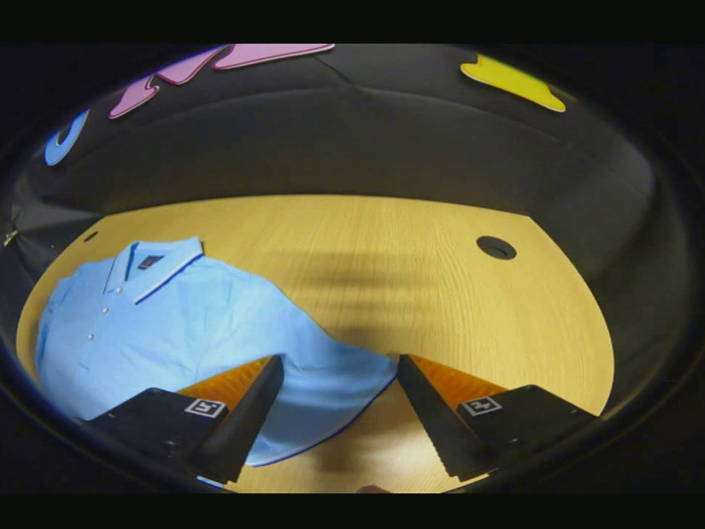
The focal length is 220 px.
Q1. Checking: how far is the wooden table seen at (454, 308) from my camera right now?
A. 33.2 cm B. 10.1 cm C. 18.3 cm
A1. C

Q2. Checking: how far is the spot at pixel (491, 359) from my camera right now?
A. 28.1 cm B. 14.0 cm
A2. B

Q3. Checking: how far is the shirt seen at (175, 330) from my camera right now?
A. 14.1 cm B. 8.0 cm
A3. A

